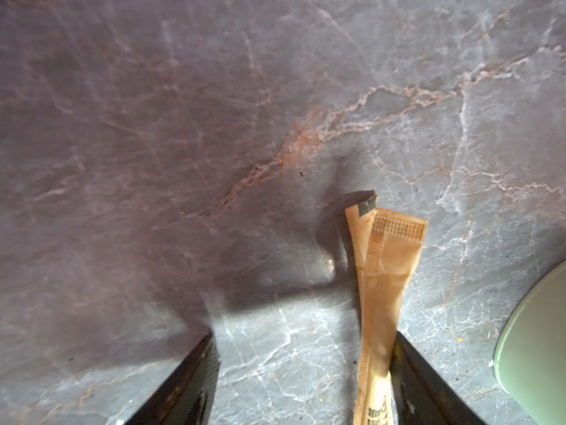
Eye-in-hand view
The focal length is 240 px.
the laid-down straw @ (x=381, y=278) lateral offset relative to the gripper - 28 mm right
sensor-to-laid-down straw @ (x=381, y=278) distance - 86 mm
